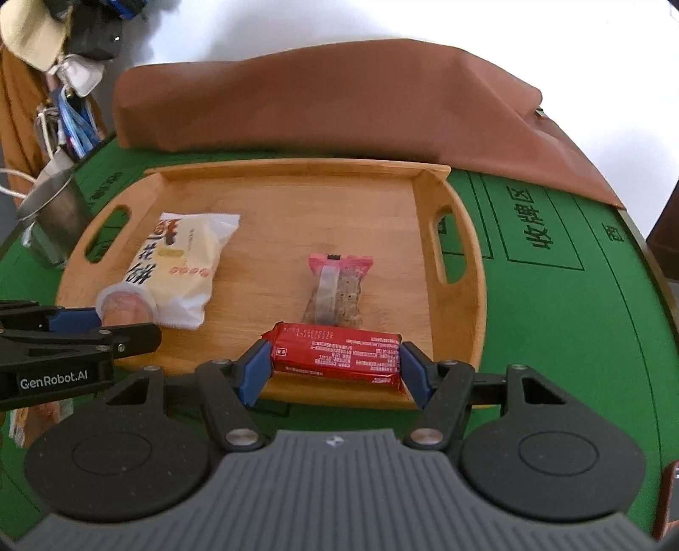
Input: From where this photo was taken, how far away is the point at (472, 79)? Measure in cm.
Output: 37.1cm
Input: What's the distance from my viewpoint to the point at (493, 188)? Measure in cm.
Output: 33.8cm
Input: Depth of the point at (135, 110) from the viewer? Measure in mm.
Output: 378mm
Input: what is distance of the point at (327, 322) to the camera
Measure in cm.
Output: 19.7cm
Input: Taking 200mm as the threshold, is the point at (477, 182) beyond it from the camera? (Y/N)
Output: Y
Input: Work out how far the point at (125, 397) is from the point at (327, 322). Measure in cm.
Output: 14.0cm
